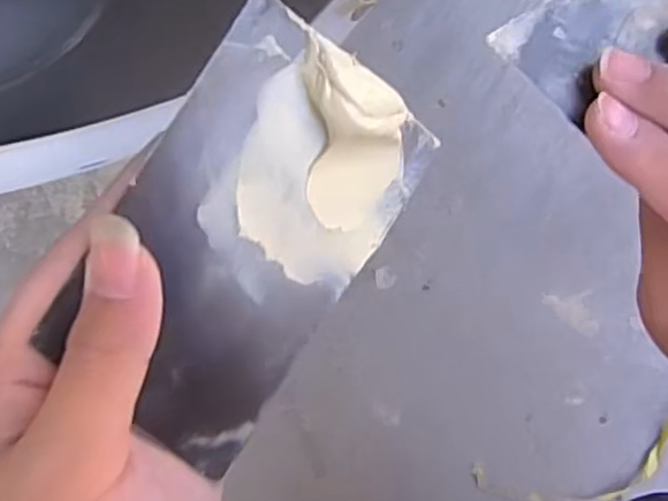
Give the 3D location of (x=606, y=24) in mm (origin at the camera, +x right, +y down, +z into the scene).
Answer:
(84, -70, 229)

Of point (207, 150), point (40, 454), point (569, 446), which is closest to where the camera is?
point (40, 454)

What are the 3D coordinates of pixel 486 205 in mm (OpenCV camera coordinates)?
(122, -36, 587)

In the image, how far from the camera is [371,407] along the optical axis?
1.911ft

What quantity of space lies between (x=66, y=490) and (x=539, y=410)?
1.513ft

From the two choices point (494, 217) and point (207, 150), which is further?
point (494, 217)

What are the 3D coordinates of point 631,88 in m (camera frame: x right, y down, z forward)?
(0.086, -0.047, 0.211)

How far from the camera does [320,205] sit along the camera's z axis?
21.8 centimetres

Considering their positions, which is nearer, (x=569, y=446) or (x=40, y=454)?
(x=40, y=454)

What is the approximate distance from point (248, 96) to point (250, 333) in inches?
2.71

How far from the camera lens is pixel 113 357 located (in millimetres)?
181

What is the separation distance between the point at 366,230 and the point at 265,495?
409mm

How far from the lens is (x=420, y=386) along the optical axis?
1.899ft

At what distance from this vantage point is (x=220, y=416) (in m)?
0.23

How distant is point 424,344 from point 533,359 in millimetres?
87

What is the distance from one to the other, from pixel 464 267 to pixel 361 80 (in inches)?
15.55

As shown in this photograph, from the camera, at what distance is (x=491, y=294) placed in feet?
1.89

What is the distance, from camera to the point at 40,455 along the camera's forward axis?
173 millimetres

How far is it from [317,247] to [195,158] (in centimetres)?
4.6

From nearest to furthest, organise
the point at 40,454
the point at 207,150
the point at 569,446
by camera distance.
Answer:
1. the point at 40,454
2. the point at 207,150
3. the point at 569,446

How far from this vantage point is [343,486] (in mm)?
582

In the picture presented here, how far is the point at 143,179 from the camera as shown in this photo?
0.633 ft

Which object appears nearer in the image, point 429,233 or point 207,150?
point 207,150
